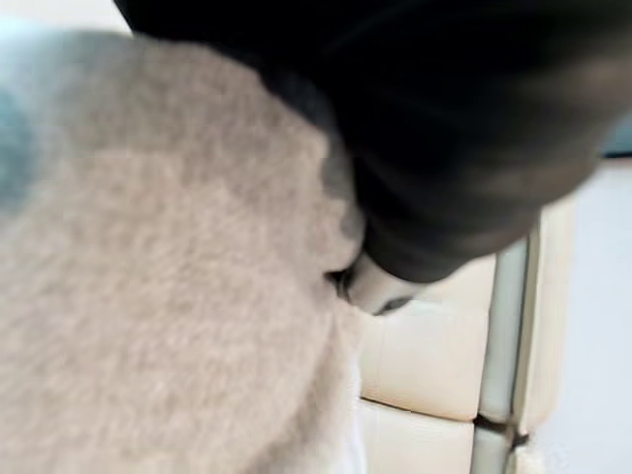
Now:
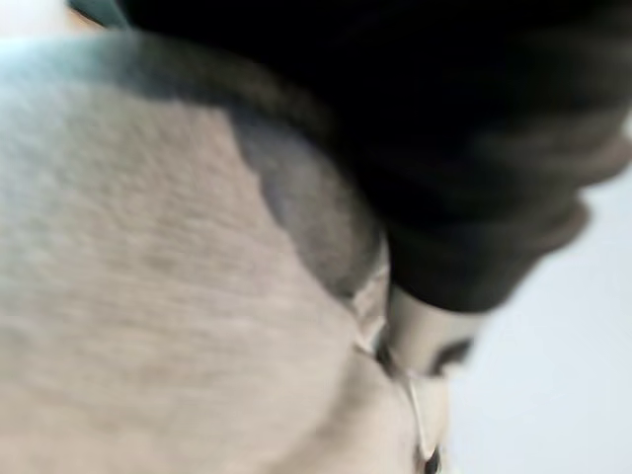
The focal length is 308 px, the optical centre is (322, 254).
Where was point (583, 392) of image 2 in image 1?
out of view
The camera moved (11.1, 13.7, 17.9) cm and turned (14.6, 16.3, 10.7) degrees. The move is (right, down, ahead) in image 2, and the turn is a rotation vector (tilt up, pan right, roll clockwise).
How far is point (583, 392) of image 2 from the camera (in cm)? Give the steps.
In image 1: out of view, so can't triangulate
Depth by eye ≈ 48.1 cm
